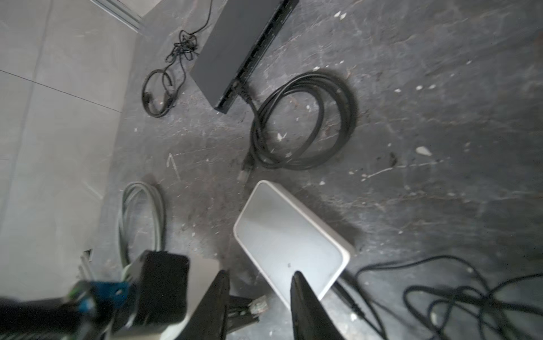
### How far would my fingertips travel in a straight line to get to the white switch at pixel x=289, y=235?
That's about 8.0cm.

